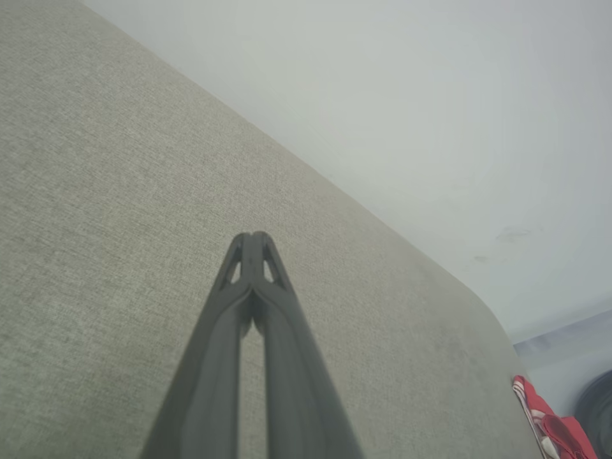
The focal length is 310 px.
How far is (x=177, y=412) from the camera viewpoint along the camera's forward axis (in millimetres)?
51

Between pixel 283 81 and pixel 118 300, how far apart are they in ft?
1.64

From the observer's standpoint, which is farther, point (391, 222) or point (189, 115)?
point (391, 222)

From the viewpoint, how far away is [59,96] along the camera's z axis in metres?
0.20

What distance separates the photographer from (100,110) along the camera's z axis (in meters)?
0.23

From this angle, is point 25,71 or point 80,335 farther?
point 25,71

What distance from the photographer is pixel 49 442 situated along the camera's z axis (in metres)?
0.11

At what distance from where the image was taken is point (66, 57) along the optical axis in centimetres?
23.6

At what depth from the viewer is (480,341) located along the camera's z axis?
19.54 inches

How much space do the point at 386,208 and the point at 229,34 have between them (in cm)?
48.6

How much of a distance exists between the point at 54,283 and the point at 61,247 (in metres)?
0.02

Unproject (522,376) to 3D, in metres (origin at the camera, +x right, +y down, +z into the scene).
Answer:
(0.327, 0.223, 0.516)

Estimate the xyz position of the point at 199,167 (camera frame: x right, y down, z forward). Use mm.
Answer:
(-95, -55, 268)

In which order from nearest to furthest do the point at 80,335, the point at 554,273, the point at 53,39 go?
the point at 80,335, the point at 53,39, the point at 554,273

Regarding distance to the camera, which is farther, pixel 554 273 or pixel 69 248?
pixel 554 273

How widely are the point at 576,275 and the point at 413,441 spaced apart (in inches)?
36.16

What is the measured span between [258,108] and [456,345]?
1.616ft

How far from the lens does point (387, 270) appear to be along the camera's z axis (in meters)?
0.41

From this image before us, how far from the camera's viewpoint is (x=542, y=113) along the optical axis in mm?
617

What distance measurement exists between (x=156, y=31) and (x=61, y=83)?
354 millimetres

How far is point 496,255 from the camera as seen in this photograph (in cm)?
86.8

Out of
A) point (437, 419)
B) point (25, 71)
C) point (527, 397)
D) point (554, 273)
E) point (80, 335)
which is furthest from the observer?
point (554, 273)

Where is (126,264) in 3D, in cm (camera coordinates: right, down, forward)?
(-10.5, 2.1, 17.2)
